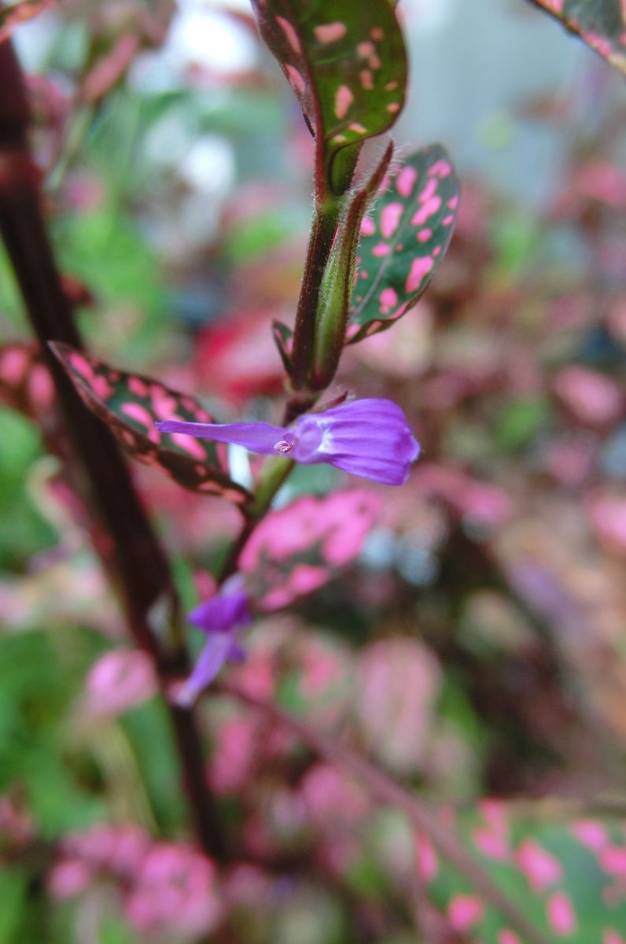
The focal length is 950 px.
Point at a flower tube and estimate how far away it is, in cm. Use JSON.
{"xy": [327, 439], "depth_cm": 5.1}
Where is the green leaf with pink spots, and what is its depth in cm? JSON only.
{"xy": [141, 419], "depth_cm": 5.9}
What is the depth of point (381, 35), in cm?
4.3
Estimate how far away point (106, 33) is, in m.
0.088
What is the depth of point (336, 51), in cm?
4.3
